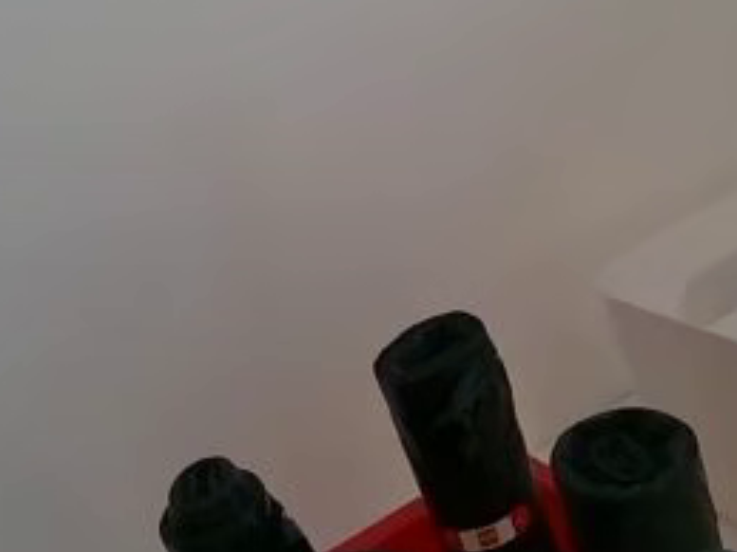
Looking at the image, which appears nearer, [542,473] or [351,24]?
[542,473]

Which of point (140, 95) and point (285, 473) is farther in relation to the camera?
point (285, 473)

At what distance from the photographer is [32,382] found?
496 millimetres

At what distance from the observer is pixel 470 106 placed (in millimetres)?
568

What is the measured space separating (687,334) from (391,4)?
211 mm

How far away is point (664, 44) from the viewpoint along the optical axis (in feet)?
2.020

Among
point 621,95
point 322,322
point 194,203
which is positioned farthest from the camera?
point 621,95

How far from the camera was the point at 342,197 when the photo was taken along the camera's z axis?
547mm

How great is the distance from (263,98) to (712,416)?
0.247 m

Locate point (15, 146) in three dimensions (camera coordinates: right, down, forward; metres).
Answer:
(-0.147, -0.055, 0.475)

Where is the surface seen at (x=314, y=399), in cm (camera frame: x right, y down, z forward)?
(-2.6, 6.1, 56.2)

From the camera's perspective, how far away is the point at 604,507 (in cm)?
29.9

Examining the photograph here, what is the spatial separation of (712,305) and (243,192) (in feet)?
0.820

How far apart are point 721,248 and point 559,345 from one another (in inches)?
4.14

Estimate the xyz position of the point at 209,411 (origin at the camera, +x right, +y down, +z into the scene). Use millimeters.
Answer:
(-75, 63, 537)

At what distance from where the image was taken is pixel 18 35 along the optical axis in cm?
46.7

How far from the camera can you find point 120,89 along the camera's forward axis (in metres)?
0.489

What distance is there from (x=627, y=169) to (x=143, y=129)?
27.4 cm

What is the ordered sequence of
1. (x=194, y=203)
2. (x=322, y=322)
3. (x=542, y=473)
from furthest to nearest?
1. (x=322, y=322)
2. (x=194, y=203)
3. (x=542, y=473)

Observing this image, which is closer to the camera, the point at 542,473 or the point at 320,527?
the point at 542,473

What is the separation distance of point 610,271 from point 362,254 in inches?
4.83

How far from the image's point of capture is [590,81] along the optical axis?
59.9 cm

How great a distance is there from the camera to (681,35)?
620 millimetres
